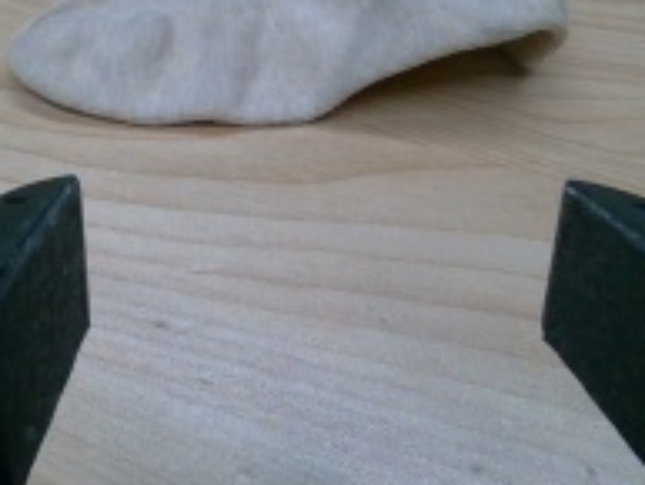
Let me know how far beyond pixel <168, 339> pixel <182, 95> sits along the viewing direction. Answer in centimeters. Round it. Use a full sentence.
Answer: The distance from the camera to pixel <182, 95> exceeds that to pixel <168, 339> by 4 cm.
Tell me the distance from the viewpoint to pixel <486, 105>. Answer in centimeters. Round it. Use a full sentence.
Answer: Pixel <486, 105> sits 20 cm from the camera.
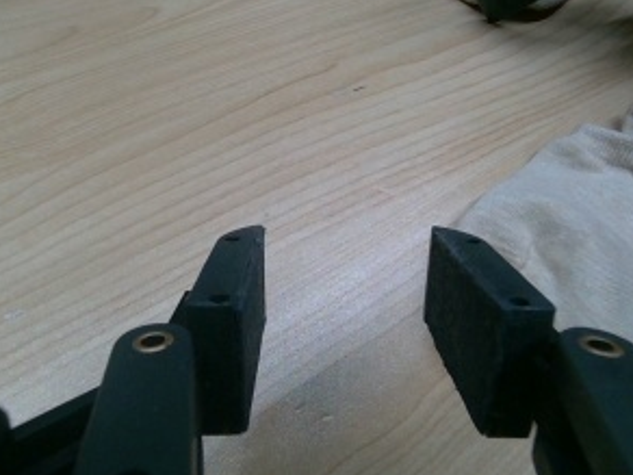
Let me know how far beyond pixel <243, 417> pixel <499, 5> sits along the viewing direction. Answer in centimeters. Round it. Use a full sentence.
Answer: The distance from the camera to pixel <499, 5> exceeds that to pixel <243, 417> by 17 cm.
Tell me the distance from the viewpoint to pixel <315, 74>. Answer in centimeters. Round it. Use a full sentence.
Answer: Pixel <315, 74> sits 22 cm from the camera.
